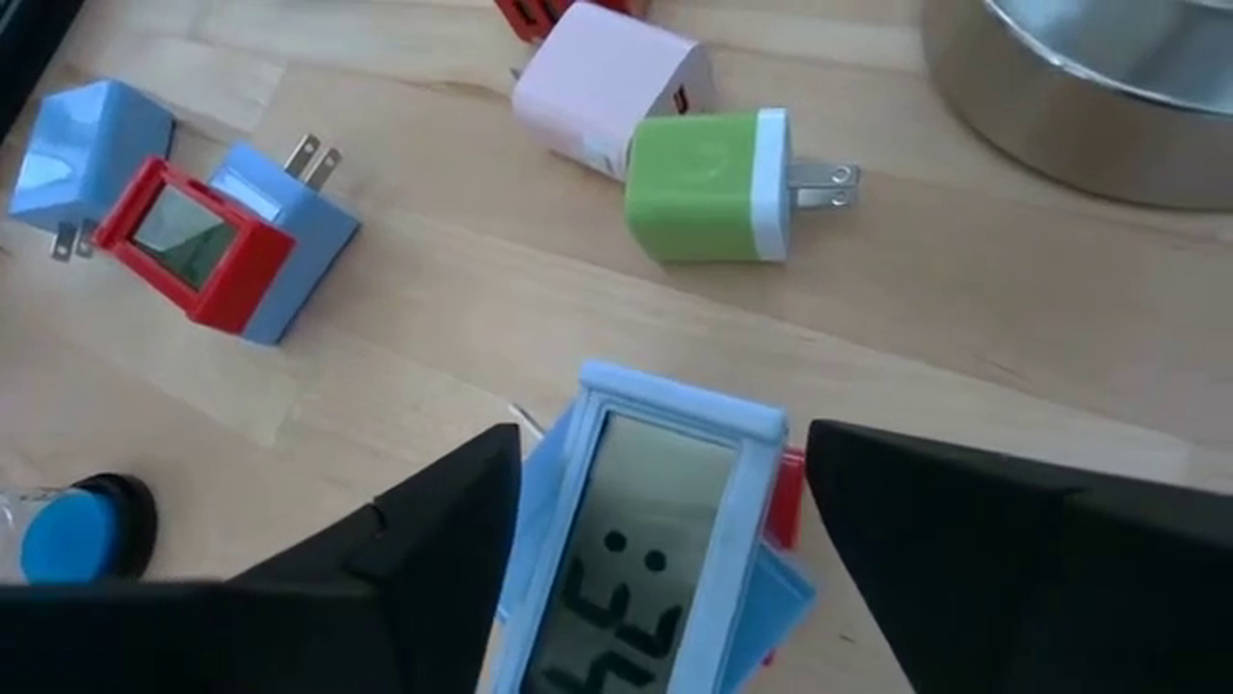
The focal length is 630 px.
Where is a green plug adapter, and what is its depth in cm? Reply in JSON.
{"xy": [717, 184], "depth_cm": 14.9}
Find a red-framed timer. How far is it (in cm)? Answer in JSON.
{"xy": [199, 247], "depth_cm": 18.8}
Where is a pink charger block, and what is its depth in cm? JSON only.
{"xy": [613, 74], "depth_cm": 17.4}
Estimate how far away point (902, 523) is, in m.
0.08
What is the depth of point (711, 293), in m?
0.17
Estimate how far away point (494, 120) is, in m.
0.22
